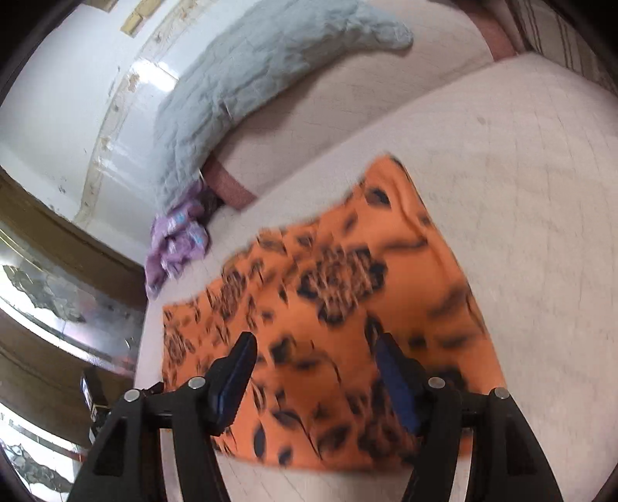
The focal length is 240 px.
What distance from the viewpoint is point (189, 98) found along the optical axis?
0.33 m

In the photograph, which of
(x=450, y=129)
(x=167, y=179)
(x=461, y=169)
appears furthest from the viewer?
(x=167, y=179)

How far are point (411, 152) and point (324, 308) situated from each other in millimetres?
218

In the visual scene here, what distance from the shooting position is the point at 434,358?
122 millimetres

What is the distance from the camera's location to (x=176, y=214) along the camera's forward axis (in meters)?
0.47

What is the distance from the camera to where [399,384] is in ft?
0.26

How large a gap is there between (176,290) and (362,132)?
21.90 inches

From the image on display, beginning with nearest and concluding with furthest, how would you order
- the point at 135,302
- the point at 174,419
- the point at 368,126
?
the point at 174,419 → the point at 368,126 → the point at 135,302

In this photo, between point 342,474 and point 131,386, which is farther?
point 131,386

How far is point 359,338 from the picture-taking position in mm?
158

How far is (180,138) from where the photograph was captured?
35.0 cm

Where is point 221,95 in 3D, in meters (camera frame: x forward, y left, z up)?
(0.291, 0.153, 0.294)

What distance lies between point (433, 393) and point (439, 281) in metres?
0.09

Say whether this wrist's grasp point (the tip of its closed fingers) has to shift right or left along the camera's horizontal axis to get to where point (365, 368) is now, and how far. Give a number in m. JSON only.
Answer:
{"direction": "right", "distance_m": 0.033}

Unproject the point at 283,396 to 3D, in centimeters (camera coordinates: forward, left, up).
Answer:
(16.7, 2.4, -9.7)

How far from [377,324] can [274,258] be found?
137 millimetres

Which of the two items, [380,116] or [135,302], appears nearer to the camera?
[380,116]

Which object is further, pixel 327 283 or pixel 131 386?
pixel 131 386

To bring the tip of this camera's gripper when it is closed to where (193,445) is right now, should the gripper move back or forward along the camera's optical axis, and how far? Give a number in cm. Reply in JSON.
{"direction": "back", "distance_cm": 8.3}

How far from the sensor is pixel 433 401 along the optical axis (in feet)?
0.21

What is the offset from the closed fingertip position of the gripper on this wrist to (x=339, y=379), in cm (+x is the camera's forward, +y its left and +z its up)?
(2.3, -1.6, -3.7)

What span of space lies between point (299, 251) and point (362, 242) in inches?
2.68

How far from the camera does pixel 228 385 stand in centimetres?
7.7

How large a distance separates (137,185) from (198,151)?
0.66m

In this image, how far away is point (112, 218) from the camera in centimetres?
86.2

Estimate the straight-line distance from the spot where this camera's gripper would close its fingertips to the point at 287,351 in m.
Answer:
0.06

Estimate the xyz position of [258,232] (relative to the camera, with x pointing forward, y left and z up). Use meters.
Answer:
(0.395, 0.094, 0.068)
